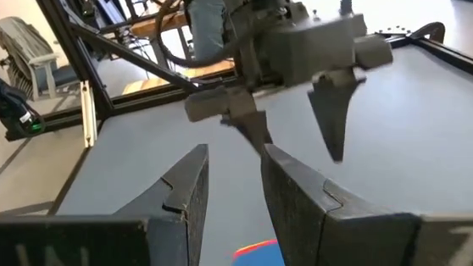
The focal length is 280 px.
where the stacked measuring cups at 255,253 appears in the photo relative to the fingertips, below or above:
below
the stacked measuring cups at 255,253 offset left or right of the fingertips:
right 36mm
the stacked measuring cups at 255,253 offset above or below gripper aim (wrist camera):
down 204mm
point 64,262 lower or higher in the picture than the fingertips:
lower
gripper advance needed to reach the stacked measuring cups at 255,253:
140mm
